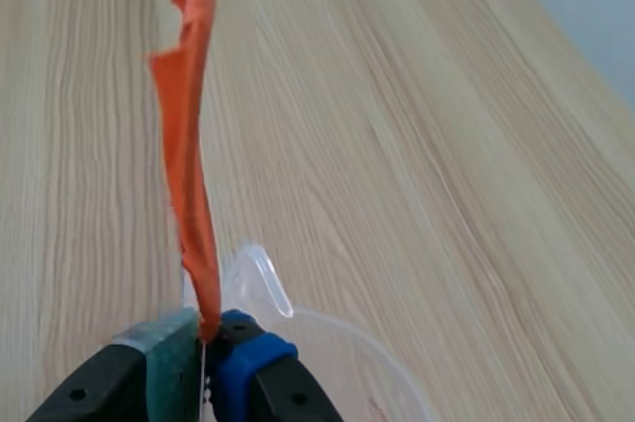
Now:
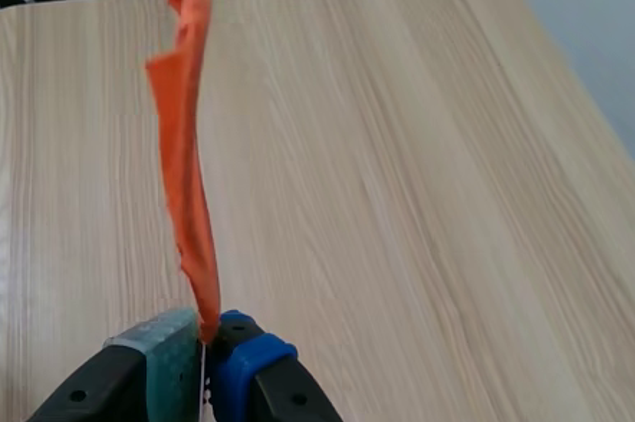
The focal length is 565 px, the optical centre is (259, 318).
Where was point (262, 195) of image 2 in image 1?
[253, 135]
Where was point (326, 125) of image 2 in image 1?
[329, 76]
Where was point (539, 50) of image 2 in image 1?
[552, 42]
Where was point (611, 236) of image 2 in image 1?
out of view
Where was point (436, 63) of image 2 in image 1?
[447, 37]
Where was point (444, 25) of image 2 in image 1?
[452, 6]
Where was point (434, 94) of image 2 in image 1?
[448, 63]
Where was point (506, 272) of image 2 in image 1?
[554, 247]
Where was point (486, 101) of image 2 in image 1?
[505, 78]
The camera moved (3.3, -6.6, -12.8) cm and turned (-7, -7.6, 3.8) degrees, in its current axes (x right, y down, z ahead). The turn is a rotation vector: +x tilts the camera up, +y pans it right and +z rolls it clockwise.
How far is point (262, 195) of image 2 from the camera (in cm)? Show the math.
In image 1: (253, 135)
Lens distortion: small
Corrected for the turn = (253, 135) rotated by (7, 7.6, -3.8) degrees = (315, 52)
Parallax in y = 52 − 195 = -143 px
Pixels from centre = 52 − 318 = -266 px
Depth = (focal length × move down − pixels from centre × move ahead) / parallax = (565 × (-6.6) − (-266) × (-12.8)) / (-143) = (-3729 − 3404.8) / (-143) = -7133.8 / (-143) = 49.9 cm
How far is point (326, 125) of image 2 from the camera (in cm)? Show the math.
In image 1: (329, 76)
Lens distortion: small
Corrected for the turn = (329, 76) rotated by (7, 7.6, -3.8) degrees = (394, -25)
Parallax in y = -25 − 125 = -150 px
Pixels from centre = -25 − 318 = -343 px
Depth = (focal length × move down − pixels from centre × move ahead) / parallax = (565 × (-6.6) − (-343) × (-12.8)) / (-150) = (-3729 − 4390.4) / (-150) = -8119.4 / (-150) = 54.1 cm
